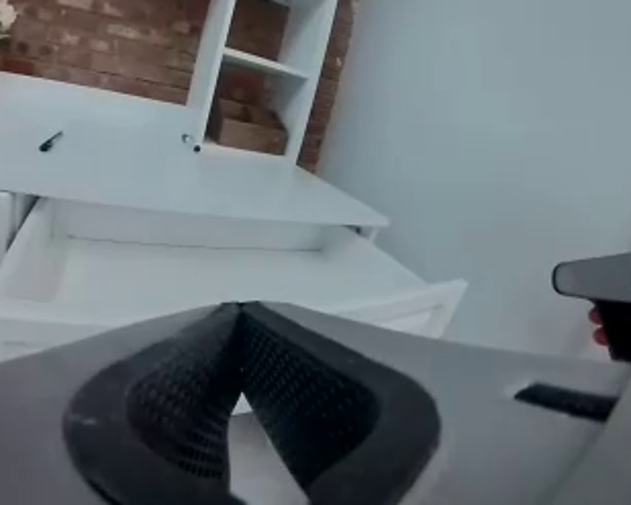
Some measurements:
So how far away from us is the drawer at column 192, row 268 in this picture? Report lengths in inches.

18.5 in

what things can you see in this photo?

there's a white desk with an open drawer, a dark pen-like object on top, white shelves with a wooden box, a brick wall and a plain pale wall.

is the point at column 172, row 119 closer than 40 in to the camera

Yep

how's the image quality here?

it's a bit soft and blurry, but bright enough to make out the main things.

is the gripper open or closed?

it looks closed, with the tips of its two fingers meeting.

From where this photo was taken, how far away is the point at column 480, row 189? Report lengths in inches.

30.7 in

